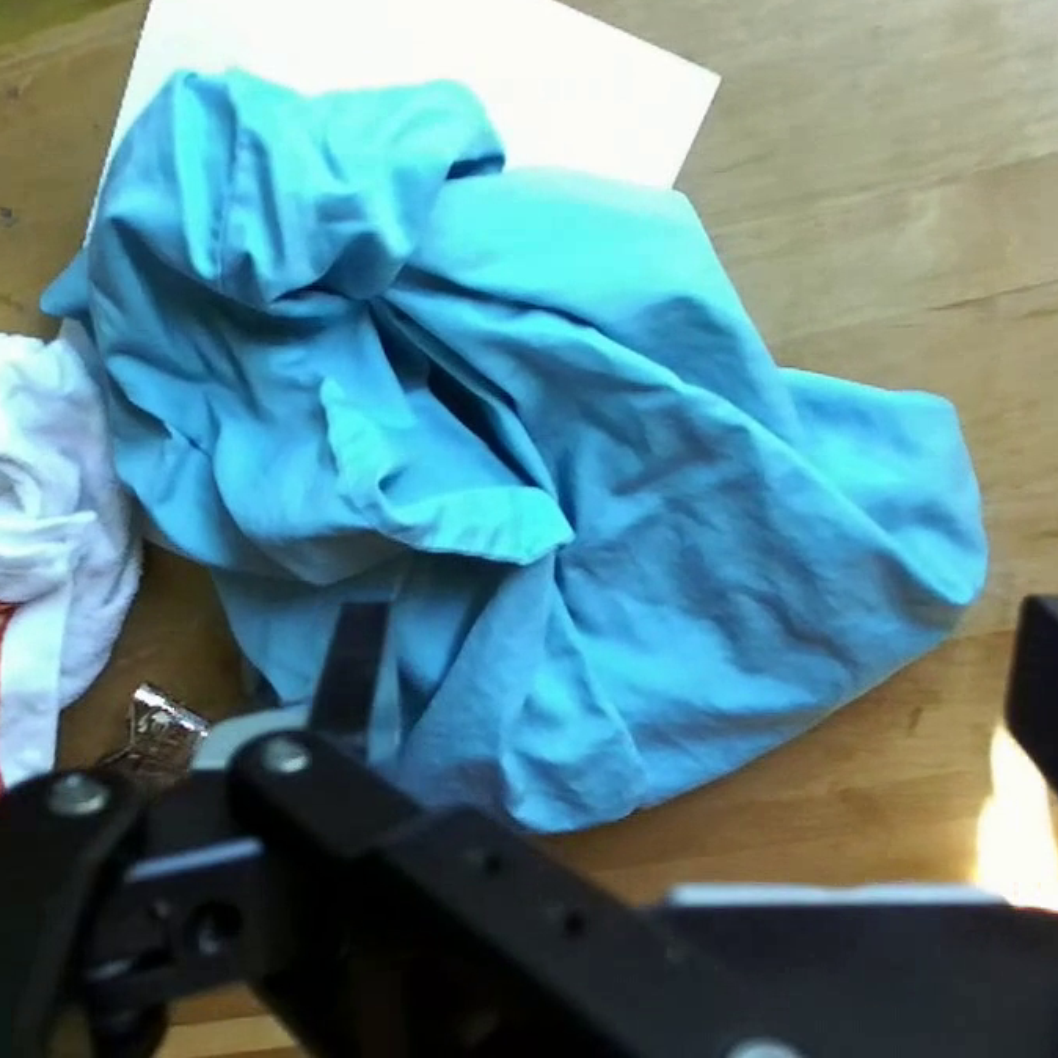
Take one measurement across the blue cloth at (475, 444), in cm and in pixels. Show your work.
Physical size ≈ 34.3 cm
Opposite edges: (110, 162), (825, 715)
Size in the image = √((825 - 110)² + (715 - 162)²) = 904 px
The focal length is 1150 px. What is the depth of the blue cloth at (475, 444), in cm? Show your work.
Depth = focal length × physical size / size in the image = 1150 × 34.3 / 904 = 43.6 cm
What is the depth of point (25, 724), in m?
0.522
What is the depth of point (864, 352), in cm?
46.0
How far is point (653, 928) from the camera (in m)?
0.083
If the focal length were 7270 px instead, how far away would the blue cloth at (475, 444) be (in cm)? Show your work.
Depth = focal length × physical size / size in the image = 7270 × 34.3 / 904 = 275.8 cm
